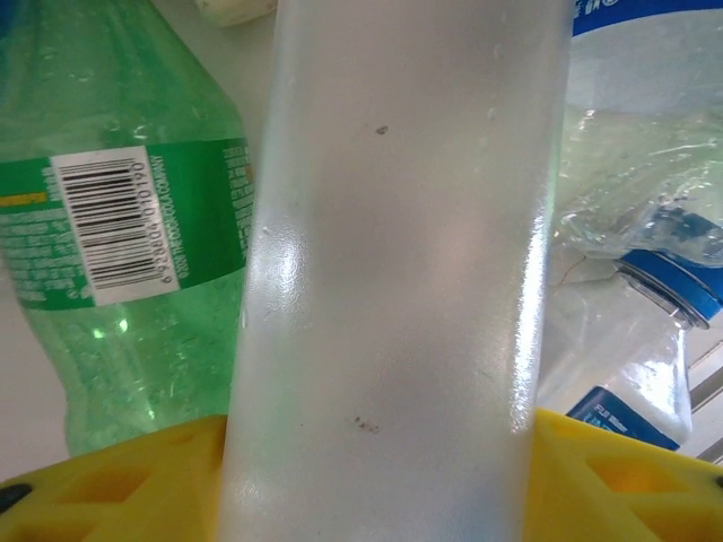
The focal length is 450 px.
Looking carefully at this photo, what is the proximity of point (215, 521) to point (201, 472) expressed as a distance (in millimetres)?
12

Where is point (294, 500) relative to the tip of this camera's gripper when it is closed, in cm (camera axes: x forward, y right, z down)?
(-2.5, -1.2, 0.1)

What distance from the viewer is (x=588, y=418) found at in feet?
0.370

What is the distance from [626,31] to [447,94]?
2.10 inches

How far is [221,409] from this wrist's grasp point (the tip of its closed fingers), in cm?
3.8

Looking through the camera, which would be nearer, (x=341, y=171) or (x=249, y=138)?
(x=341, y=171)

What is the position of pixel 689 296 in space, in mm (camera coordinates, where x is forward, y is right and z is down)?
(123, 92, 7)

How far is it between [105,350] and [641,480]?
0.106 metres

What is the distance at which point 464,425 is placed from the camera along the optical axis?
0.069 meters

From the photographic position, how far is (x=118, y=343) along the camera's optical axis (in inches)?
3.83

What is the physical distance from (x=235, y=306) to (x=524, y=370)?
6.4 centimetres

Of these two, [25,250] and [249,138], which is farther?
[249,138]

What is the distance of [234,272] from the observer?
10.0 cm

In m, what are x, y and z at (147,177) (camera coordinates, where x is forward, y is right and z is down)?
(0.089, -0.043, -0.019)

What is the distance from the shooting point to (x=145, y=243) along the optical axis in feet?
0.297

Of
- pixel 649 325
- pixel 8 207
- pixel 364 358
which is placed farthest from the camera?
pixel 649 325

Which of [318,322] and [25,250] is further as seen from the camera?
[25,250]

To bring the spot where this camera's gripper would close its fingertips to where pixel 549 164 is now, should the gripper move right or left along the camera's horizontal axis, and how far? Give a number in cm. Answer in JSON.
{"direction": "right", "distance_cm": 3.0}

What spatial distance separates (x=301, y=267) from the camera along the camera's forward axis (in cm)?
7.0

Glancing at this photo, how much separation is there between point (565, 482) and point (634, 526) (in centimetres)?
1.3

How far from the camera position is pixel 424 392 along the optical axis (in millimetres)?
68

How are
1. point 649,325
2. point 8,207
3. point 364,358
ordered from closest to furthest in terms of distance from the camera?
point 364,358, point 8,207, point 649,325

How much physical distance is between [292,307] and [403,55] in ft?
0.140

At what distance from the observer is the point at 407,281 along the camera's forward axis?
0.068 metres

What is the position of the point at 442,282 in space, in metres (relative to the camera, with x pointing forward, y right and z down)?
(0.068, 0.012, 0.002)

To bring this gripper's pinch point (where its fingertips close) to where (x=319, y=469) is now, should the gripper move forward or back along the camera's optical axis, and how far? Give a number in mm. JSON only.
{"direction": "back", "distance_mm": 25}

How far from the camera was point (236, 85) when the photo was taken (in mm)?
136
